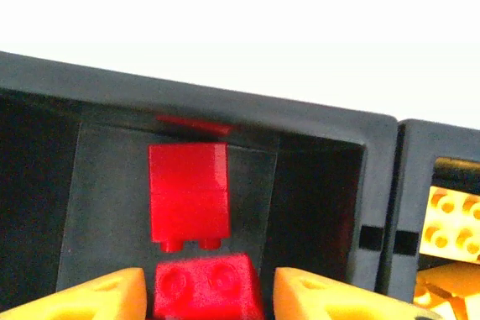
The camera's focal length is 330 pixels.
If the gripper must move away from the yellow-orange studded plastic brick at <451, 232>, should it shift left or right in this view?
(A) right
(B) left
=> B
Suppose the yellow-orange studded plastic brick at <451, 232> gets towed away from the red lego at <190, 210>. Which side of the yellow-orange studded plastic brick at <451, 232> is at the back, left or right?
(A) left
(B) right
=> A
